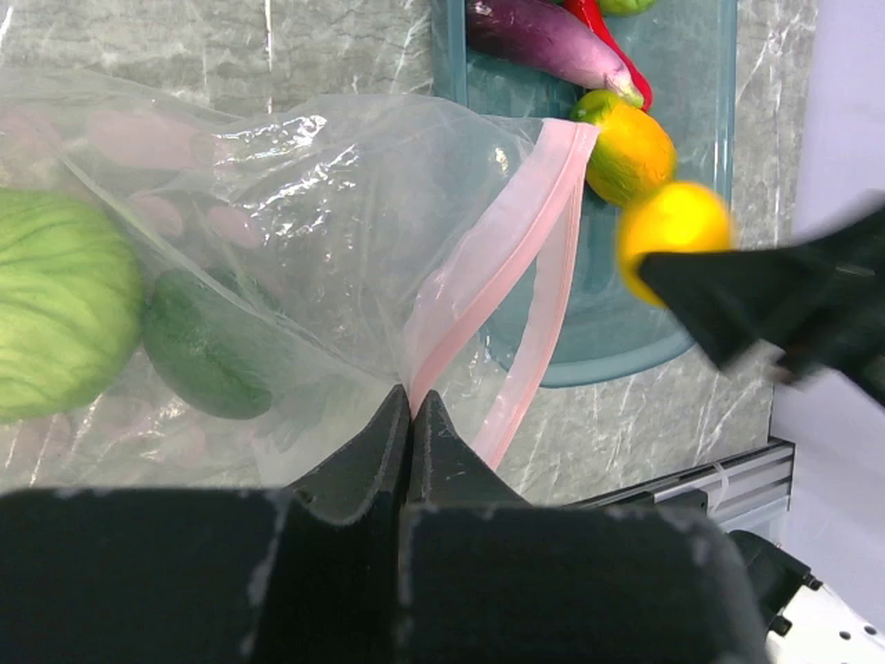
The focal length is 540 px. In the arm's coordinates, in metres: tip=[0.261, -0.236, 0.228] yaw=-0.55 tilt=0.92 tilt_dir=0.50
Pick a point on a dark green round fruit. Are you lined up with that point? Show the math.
Dark green round fruit: pixel (201, 342)
Spot straight below the gripper: (254, 333)
Error right in the picture ≈ -0.028 m
Error up in the picture ≈ -0.003 m
Picture right, in the arm's axes = (cos(yaw), sin(yaw)) = (cos(-0.55), sin(-0.55)) = (0.853, -0.523)
Picture up, in the arm's axes = (-sin(yaw), cos(yaw)) = (0.523, 0.853)
Move = error right * picture right + error up * picture up = -0.028 * (0.853, -0.523) + (-0.003) * (0.523, 0.853) = (-0.025, 0.012) m
Goal = tip + move = (0.261, -0.236) + (-0.025, 0.012) = (0.236, -0.224) m
Length of the move = sqrt((-0.025)^2 + 0.012^2) = 0.028 m
Lined up (within 0.02 m)? 0.028 >= 0.02, so no
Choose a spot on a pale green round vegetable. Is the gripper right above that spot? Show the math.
Pale green round vegetable: pixel (72, 289)
Spot straight below the gripper: (254, 333)
Error right in the picture ≈ -0.083 m
Error up in the picture ≈ 0.026 m
Picture right, in the arm's axes = (cos(yaw), sin(yaw)) = (cos(-0.55), sin(-0.55)) = (0.853, -0.523)
Picture up, in the arm's axes = (-sin(yaw), cos(yaw)) = (0.523, 0.853)
Move = error right * picture right + error up * picture up = -0.083 * (0.853, -0.523) + 0.026 * (0.523, 0.853) = (-0.057, 0.066) m
Goal = tip + move = (0.261, -0.236) + (-0.057, 0.066) = (0.204, -0.170) m
Length of the move = sqrt((-0.057)^2 + 0.066^2) = 0.087 m
Lined up (within 0.02 m)? 0.087 >= 0.02, so no
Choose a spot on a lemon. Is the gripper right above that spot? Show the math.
Lemon: pixel (683, 217)
Spot straight below the gripper: (254, 333)
Error right in the picture ≈ 0.207 m
Error up in the picture ≈ 0.067 m
Picture right, in the arm's axes = (cos(yaw), sin(yaw)) = (cos(-0.55), sin(-0.55)) = (0.853, -0.523)
Picture up, in the arm's axes = (-sin(yaw), cos(yaw)) = (0.523, 0.853)
Move = error right * picture right + error up * picture up = 0.207 * (0.853, -0.523) + 0.067 * (0.523, 0.853) = (0.212, -0.051) m
Goal = tip + move = (0.261, -0.236) + (0.212, -0.051) = (0.473, -0.287) m
Length of the move = sqrt(0.212^2 + (-0.051)^2) = 0.218 m
Lined up (within 0.02 m)? 0.218 >= 0.02, so no
